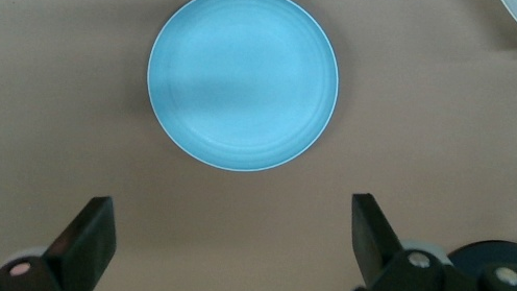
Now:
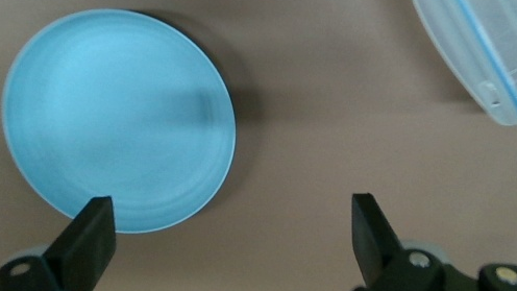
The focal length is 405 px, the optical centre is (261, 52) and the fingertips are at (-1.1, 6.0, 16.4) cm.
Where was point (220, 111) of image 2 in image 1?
[322, 67]
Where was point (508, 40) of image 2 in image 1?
out of view
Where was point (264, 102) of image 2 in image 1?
[356, 58]
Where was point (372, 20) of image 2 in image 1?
out of view
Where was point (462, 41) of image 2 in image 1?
out of view
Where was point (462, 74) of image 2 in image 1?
out of view
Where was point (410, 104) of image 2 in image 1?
[471, 54]
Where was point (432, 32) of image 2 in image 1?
out of view
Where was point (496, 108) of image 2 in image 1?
out of view
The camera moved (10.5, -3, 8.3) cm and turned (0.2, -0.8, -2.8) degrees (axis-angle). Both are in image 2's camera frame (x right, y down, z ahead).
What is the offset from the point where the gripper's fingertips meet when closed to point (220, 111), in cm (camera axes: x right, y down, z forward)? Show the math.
In image 1: (322, 67)
Lens distortion: small
Without the rotation = (322, 67) rotated by (-0.2, 0.8, 2.8) degrees = (327, 72)
Parallax in x = 327 - 220 = 107 px
Pixels from centre = 327 - 261 = 66 px
Depth = (focal length · move right - pixels from centre · move ahead) / parallax = (405 · 10.5 - 66 · 8.3) / 107 = (4252.5 - 547.8) / 107 = 3704.7 / 107 = 34.6 cm
Right of the camera = (x - centre x) · depth / focal length = (220 - 261) · 34.6 / 405 = -3.5 cm
Down from the camera = (y - centre y) · depth / focal length = (111 - 52) · 34.6 / 405 = 5.0 cm
Offset = (right, down, depth) - fingertips = (-3.5, 5.0, 34.6) - (-1.1, 6.0, 16.4) = (-2.4, -1.0, 18.2) cm
Between the fingers? no
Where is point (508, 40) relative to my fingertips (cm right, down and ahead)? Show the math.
In image 1: out of view, so can't triangulate
Depth by eye ≈ 25.4 cm
Right of the camera ≈ 15.7 cm
Down from the camera ≈ -0.8 cm
Offset = (right, down, depth) - fingertips = (15.7, -0.8, 25.4) - (-1.1, 6.0, 16.4) = (16.8, -6.8, 9.0) cm
Between the fingers? no
